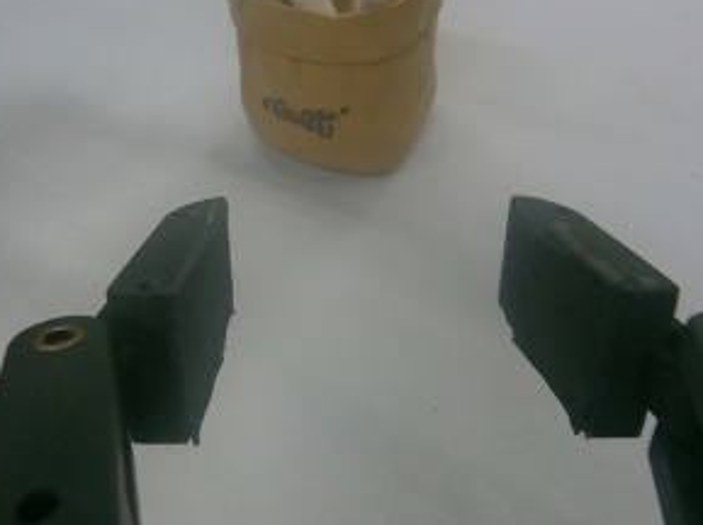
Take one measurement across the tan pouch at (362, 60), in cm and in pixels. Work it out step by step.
Real span ≈ 7.3 cm
Edge pixels: (242, 60), (434, 60)
Apparent span = 434 - 242 = 192 px
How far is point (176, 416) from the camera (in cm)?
7.5
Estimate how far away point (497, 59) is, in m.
0.265
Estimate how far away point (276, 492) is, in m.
0.159
